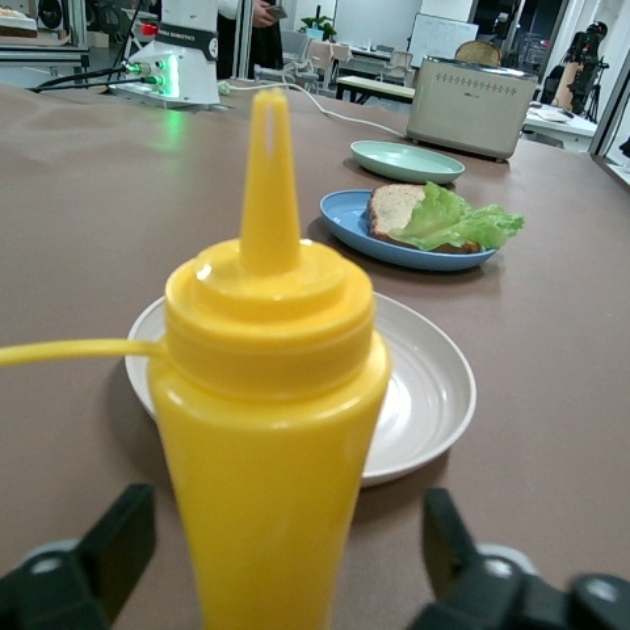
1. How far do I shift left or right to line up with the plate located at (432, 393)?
75 millimetres to the right
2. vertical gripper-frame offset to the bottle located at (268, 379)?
59 millimetres up
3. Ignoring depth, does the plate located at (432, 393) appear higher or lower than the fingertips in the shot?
higher
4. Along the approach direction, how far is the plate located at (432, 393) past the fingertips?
136 millimetres
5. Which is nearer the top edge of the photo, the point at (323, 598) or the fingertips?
the fingertips
